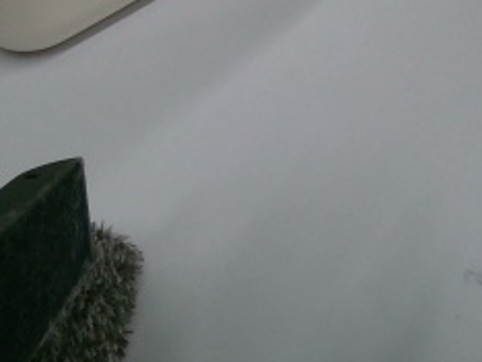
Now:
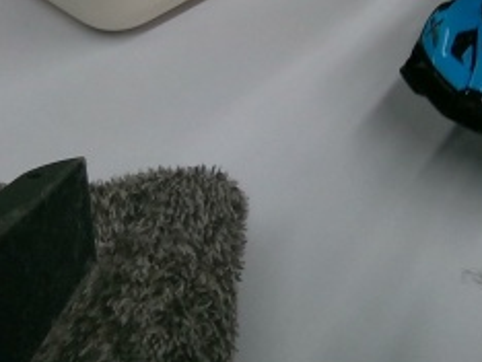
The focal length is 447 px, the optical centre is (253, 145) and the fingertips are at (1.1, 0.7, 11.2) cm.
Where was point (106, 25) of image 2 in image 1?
[18, 45]
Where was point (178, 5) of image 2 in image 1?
[102, 19]
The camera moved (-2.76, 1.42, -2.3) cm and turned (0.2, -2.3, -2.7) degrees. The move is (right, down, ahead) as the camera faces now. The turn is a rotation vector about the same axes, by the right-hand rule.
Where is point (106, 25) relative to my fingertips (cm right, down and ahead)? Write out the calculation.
Same point in image 1: (18, 45)
Lens distortion: small
With the camera's turn undone = (18, 45) rotated by (-0.2, 2.3, 2.7) degrees = (45, 38)
Disparity in x = 45 - 106 = -61 px
Pixels from centre = 45 - 253 = -208 px
Depth = (focal length * move right - pixels from centre * move ahead) / disparity = (447 * (-2.76) - (-208) * (-2.3)) / (-61) = (-1233.72 - 478.4) / (-61) = -1712.12 / (-61) = 28.1 cm
Right of the camera = (x - centre x) * depth / focal length = (106 - 253) * 28.1 / 447 = -9.2 cm
Down from the camera = (y - centre y) * depth / focal length = (25 - 145) * 28.1 / 447 = -7.5 cm
From the fingertips = (right, down, depth) - fingertips = (-9.2, -7.5, 28.1) - (1.1, 0.7, 11.2) = (-10.3, -8.2, 16.9) cm
Between the fingers? no
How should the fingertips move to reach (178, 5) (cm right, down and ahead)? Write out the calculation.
Same point in image 1: (102, 19)
Lens distortion: small
With the camera's turn undone = (102, 19) rotated by (-0.2, 2.3, 2.7) degrees = (128, 16)
Disparity in x = 128 - 178 = -50 px
Pixels from centre = 128 - 253 = -125 px
Depth = (focal length * move right - pixels from centre * move ahead) / disparity = (447 * (-2.76) - (-125) * (-2.3)) / (-50) = (-1233.72 - 287.5) / (-50) = -1521.22 / (-50) = 30.4 cm
Right of the camera = (x - centre x) * depth / focal length = (178 - 253) * 30.4 / 447 = -5.1 cm
Down from the camera = (y - centre y) * depth / focal length = (5 - 145) * 30.4 / 447 = -9.5 cm
From the fingertips = (right, down, depth) - fingertips = (-5.1, -9.5, 30.4) - (1.1, 0.7, 11.2) = (-6.2, -10.2, 19.2) cm
Between the fingers? no
